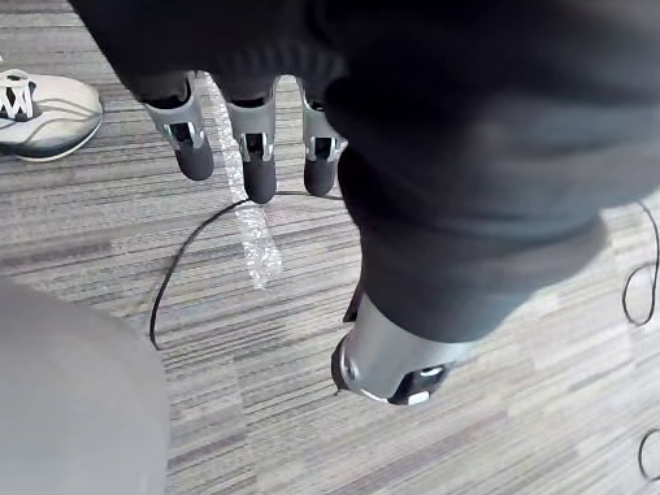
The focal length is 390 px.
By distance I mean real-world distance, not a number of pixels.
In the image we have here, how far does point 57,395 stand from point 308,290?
1.704 ft

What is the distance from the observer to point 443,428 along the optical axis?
77.8 cm

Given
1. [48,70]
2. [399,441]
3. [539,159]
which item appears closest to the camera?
[539,159]

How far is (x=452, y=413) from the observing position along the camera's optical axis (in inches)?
31.00

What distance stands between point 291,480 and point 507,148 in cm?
71.7

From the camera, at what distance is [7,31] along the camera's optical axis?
51.9 centimetres

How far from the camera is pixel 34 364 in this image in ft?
0.501

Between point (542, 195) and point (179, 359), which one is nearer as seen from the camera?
point (542, 195)

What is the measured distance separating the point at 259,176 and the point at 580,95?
18.7 cm

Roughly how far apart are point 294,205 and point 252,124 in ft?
1.625

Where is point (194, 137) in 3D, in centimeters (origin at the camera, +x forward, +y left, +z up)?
(15.5, 5.4, 4.4)

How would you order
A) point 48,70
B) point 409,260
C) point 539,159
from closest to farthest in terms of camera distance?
point 539,159, point 409,260, point 48,70

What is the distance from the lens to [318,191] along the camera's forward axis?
0.198 metres

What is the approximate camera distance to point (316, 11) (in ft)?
0.205

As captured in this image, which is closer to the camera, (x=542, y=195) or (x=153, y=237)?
(x=542, y=195)

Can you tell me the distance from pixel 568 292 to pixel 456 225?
984 mm

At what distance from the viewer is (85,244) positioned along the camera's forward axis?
55.0 cm

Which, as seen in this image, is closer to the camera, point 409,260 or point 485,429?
point 409,260

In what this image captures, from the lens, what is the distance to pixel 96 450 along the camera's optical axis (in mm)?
160

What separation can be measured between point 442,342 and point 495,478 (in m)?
0.895

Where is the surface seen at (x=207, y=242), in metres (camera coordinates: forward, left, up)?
(0.611, 0.195, 0.007)

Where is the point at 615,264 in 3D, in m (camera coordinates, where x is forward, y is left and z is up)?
(0.978, -0.669, -0.040)

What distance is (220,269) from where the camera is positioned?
0.615 meters
